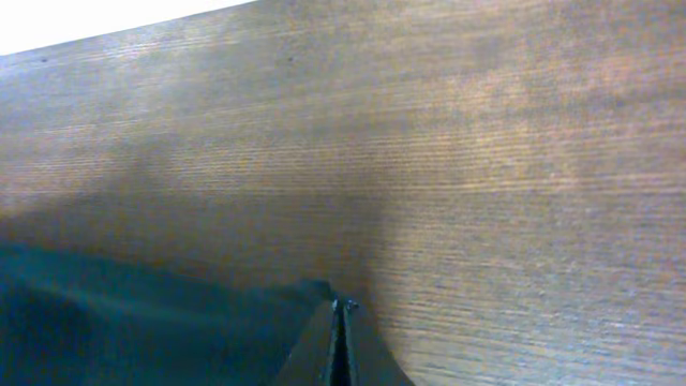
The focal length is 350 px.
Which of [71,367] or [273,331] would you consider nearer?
[273,331]

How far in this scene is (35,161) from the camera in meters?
0.302

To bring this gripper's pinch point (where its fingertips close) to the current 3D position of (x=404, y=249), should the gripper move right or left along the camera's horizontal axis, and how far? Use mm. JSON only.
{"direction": "right", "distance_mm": 35}

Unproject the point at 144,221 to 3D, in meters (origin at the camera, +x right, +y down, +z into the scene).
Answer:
(-0.140, 0.021, 0.248)

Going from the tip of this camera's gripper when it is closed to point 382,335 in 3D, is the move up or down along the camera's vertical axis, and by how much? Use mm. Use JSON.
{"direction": "down", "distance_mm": 39}

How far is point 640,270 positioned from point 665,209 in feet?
0.097

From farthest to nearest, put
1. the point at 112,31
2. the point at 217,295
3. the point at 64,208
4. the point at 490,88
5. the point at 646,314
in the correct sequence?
the point at 112,31
the point at 64,208
the point at 217,295
the point at 490,88
the point at 646,314

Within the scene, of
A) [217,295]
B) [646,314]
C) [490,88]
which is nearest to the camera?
[646,314]

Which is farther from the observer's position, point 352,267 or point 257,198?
point 257,198

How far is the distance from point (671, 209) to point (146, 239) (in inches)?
11.73

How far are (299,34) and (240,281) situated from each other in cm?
16.7

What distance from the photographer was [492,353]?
162 millimetres

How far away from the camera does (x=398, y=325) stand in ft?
0.586

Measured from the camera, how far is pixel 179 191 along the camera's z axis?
24.3 cm

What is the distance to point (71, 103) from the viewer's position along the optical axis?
303 millimetres

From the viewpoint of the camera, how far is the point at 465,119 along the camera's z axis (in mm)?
189

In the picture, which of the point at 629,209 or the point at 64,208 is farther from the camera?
the point at 64,208

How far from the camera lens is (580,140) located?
0.169 meters

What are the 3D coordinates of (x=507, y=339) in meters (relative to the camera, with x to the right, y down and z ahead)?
(0.078, 0.069, 0.162)

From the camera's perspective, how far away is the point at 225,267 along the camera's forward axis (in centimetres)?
21.8

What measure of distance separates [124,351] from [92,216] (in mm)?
112

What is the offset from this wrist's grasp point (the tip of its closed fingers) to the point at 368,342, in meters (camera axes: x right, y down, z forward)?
(0.006, -0.006, -0.027)

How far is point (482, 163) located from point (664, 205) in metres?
0.078

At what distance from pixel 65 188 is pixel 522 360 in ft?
1.123

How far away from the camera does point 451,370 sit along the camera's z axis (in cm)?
16.6

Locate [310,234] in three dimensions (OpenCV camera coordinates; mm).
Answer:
(-17, 25, 204)

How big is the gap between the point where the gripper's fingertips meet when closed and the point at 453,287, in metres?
0.098
